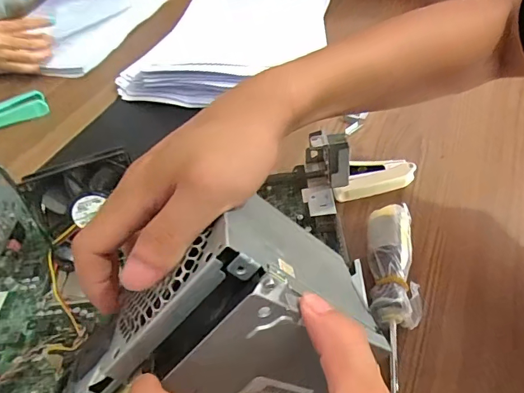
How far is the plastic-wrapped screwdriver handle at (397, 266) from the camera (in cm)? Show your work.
Edge pixels: (393, 203), (401, 326)
Physical span ≈ 10.9 cm
Apparent span = √((401 − 393)² + (326 − 203)²) = 123 px
Focal length ≈ 430 px
Distance from the camera = focal length × physical span / apparent span = 430 × 10.9 / 123 = 38.1 cm
